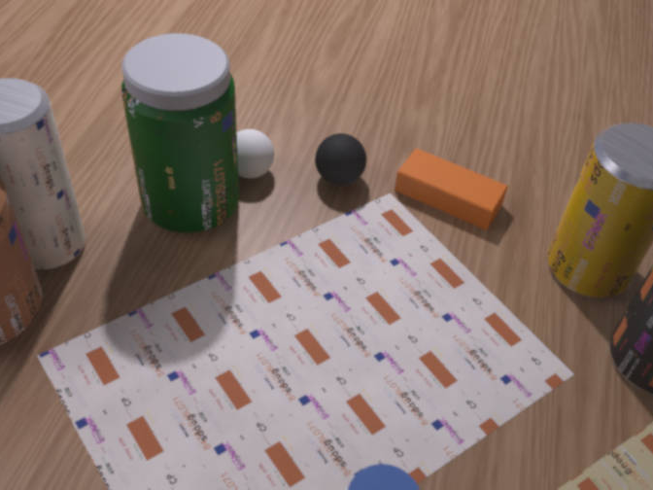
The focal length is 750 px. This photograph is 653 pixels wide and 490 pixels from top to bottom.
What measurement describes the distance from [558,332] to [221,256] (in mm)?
256

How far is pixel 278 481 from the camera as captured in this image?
0.45m

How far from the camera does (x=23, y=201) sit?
1.624 feet

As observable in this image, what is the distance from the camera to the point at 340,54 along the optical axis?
0.76 metres

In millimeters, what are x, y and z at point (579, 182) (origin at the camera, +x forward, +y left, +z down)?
(521, -178, -44)

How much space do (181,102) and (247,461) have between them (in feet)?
0.76

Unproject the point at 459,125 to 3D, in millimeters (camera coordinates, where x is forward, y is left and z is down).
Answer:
(692, -123, -110)

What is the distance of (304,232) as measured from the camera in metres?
0.59

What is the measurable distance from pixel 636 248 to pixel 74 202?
15.57 inches

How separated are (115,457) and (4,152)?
196 mm

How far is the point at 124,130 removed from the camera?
65.8 cm

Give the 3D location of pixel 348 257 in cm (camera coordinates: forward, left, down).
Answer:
(57.6, -1.7, 0.9)

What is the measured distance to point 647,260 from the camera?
0.59 metres

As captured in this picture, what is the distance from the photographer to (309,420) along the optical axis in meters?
0.48

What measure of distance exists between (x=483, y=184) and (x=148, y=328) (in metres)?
0.28

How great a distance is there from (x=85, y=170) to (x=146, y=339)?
181 mm

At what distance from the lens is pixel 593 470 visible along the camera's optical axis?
455mm

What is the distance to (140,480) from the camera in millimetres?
450
